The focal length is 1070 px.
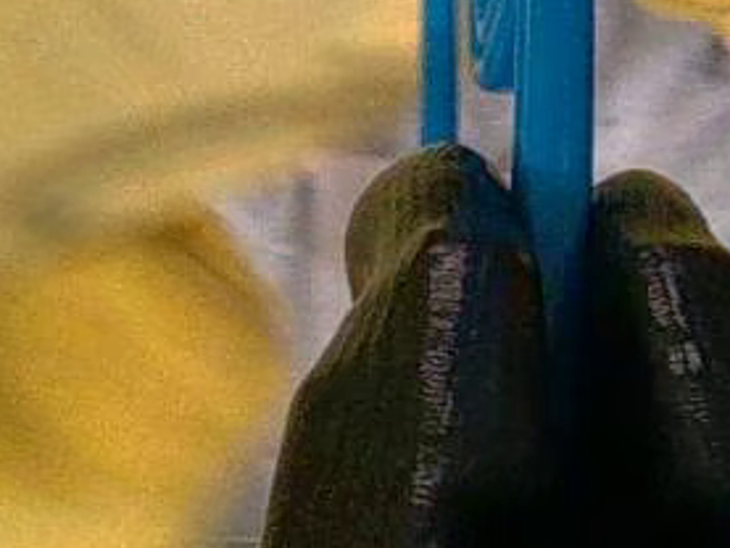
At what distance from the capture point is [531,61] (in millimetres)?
85

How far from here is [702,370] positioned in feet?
0.22

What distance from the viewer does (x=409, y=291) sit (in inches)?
2.77

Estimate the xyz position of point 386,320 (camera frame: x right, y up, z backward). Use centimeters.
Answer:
(0.1, -0.3, -6.9)

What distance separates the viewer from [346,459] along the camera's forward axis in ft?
0.20

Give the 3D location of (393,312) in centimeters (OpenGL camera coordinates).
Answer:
(0.2, -0.2, -6.9)

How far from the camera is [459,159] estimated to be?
88 millimetres

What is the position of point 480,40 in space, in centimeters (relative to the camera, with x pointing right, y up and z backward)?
(1.1, 2.2, -9.9)

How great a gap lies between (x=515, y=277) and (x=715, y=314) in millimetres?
13

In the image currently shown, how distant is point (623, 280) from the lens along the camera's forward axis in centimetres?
7.3

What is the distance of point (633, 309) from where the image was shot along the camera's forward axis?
71 mm

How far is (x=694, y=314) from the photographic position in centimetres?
6.9

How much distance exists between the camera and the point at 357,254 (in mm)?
83
